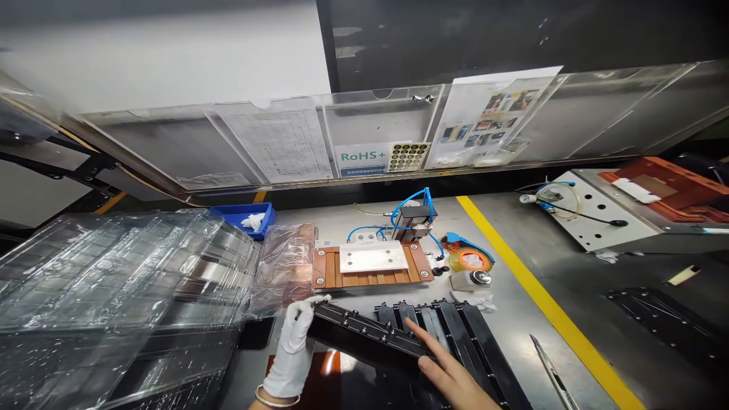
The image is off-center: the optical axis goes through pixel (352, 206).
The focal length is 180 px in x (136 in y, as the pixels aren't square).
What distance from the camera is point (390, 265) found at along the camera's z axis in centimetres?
44.8

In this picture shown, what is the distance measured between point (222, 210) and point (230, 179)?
9.05 inches

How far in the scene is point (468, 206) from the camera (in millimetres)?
718

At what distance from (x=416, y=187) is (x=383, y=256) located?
182.3 cm

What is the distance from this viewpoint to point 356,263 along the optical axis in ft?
1.488

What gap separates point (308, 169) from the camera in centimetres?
55.9

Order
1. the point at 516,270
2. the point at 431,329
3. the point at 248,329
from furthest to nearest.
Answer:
the point at 516,270, the point at 248,329, the point at 431,329

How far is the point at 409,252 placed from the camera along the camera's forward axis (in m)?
0.500

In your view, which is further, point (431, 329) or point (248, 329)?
point (248, 329)

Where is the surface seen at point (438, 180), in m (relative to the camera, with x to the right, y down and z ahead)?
(0.921, -0.367, 1.921)

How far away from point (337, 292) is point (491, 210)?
0.691 m

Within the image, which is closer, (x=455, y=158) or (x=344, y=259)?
(x=344, y=259)

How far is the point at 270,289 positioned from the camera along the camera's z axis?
45.3cm

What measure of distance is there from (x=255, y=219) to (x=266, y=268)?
0.228 meters

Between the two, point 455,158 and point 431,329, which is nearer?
point 431,329

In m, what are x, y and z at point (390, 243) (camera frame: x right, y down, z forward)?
(0.104, 0.138, 0.493)

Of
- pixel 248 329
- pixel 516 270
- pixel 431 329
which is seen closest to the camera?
pixel 431 329

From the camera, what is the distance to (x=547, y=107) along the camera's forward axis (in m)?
0.643

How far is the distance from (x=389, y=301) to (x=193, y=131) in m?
0.757

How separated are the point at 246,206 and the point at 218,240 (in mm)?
296

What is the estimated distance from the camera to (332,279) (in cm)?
46.1

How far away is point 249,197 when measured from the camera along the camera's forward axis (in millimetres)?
2007

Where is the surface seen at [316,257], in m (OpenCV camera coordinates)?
(-0.100, 0.192, 0.501)
